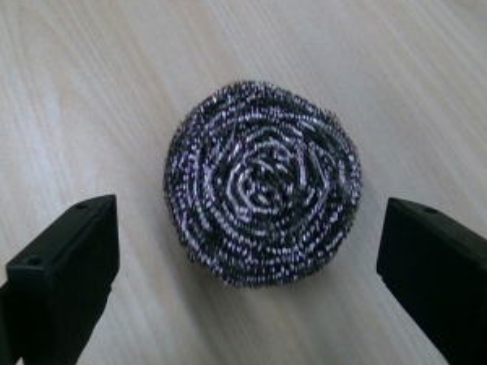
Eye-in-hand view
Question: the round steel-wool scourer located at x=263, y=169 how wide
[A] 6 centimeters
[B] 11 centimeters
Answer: A

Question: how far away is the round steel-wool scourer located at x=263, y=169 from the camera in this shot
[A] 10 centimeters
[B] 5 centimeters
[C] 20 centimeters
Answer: A

